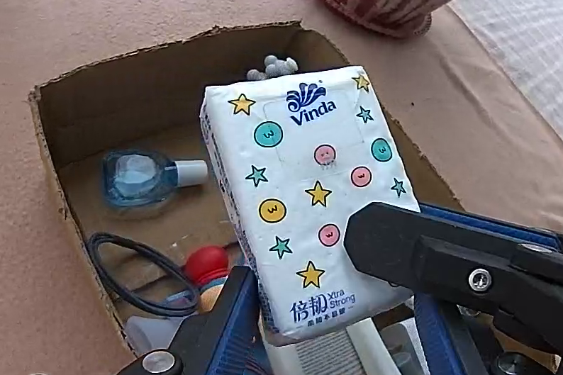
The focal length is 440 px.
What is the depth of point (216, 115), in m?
0.111
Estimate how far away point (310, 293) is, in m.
0.108
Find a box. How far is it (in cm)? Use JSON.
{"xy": [141, 97], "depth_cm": 20.6}
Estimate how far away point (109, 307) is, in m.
0.126
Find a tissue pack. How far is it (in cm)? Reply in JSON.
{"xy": [302, 148], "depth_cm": 11.5}
